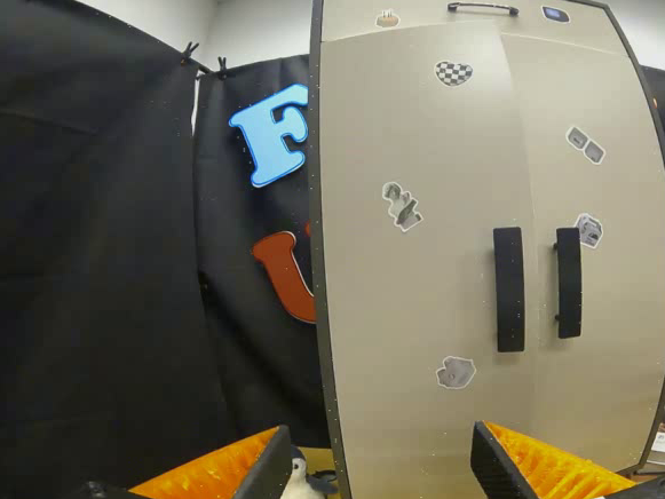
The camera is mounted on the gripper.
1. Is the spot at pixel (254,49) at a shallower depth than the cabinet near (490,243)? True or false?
False.
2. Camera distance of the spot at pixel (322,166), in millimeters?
451
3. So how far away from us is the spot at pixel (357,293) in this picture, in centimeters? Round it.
44
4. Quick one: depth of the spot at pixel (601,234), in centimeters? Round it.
38
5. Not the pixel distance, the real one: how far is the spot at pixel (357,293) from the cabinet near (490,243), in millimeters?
172
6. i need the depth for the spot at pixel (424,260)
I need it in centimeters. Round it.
42
